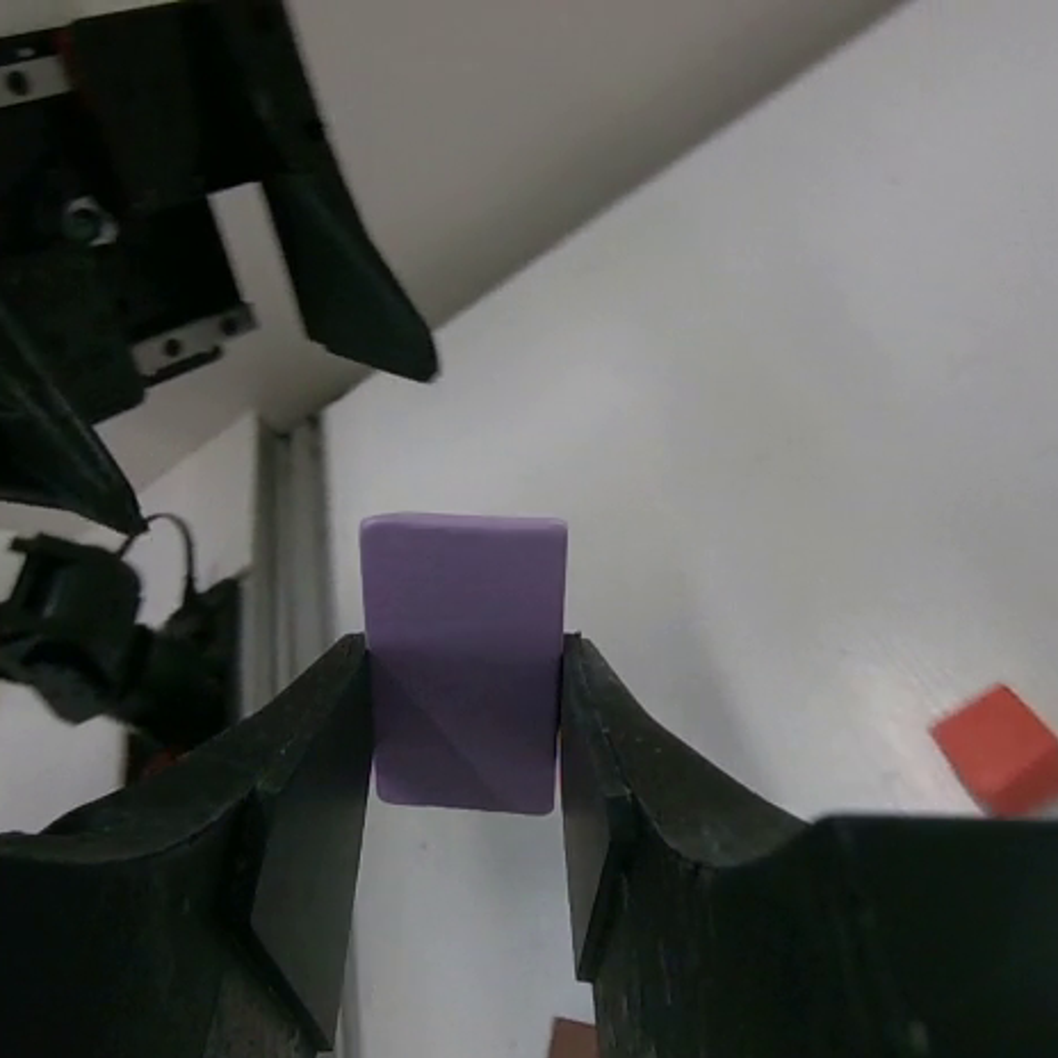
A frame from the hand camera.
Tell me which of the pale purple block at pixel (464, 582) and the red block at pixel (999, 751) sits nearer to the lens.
the pale purple block
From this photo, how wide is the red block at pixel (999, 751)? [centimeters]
approx. 3.3 cm
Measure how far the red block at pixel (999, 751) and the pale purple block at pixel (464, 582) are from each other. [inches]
approx. 9.5 in
